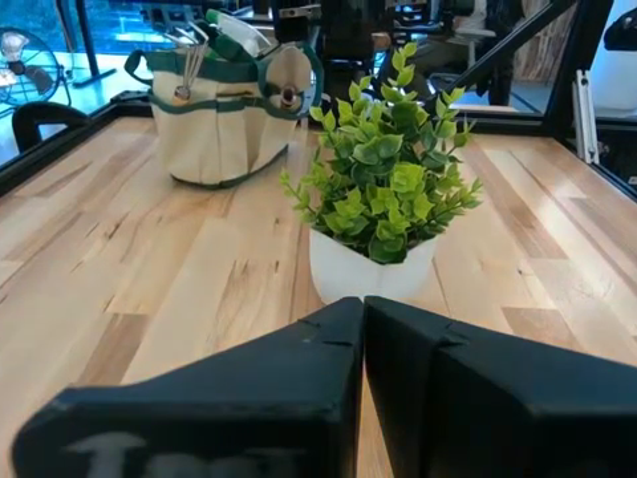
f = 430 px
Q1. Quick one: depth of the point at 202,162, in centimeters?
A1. Roughly 46.3 centimeters.

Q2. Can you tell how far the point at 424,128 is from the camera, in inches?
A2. Roughly 9.7 inches.

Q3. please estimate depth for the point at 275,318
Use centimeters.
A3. Roughly 31.9 centimeters.

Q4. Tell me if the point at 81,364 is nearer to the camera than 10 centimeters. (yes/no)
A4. No.

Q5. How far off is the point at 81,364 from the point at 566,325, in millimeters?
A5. Roughly 343 millimeters.

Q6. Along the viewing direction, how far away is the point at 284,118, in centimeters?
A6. Roughly 47.4 centimeters.

